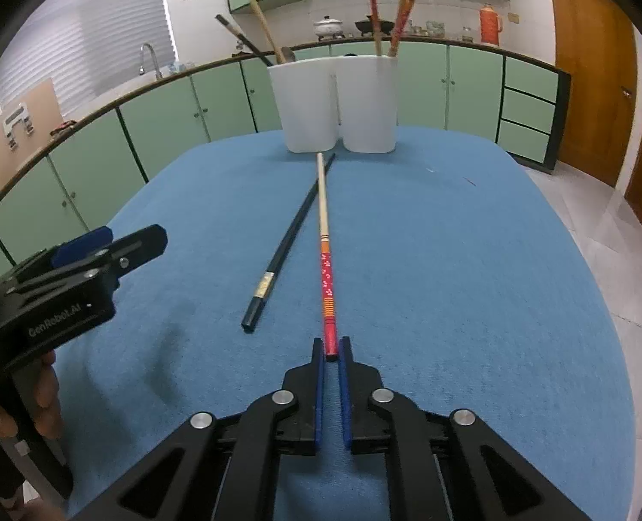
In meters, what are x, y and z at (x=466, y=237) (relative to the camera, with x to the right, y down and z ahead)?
(0.108, -0.018, 0.175)

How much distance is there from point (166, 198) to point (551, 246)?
0.438 meters

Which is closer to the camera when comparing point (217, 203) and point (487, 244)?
point (487, 244)

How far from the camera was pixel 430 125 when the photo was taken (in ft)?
5.200

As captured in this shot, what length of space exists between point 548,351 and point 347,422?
0.125m

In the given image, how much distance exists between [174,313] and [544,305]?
24.9 centimetres

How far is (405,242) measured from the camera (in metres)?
0.180

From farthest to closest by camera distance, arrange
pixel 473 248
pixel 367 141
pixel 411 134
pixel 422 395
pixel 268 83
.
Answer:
pixel 268 83 > pixel 411 134 > pixel 367 141 > pixel 473 248 > pixel 422 395

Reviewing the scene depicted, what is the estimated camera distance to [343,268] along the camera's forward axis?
0.170 meters

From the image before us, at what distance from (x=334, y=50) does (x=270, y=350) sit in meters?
2.103

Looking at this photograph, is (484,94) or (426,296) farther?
(484,94)

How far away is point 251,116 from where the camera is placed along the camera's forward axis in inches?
67.80

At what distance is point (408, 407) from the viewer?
0.223 feet

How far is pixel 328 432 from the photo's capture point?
0.098 metres

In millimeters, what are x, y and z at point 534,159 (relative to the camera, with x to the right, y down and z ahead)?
(1451, -733, 1270)

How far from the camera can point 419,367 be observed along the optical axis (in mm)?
115

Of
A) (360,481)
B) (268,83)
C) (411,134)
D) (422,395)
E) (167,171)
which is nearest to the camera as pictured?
(360,481)

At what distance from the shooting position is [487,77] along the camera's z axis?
110.6 cm

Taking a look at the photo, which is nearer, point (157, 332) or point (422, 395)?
point (422, 395)

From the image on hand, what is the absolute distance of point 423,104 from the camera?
1.500m

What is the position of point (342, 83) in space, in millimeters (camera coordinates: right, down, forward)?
(22, -199, 245)

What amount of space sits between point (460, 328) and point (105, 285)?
6.71 inches

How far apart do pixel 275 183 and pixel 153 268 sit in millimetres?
152
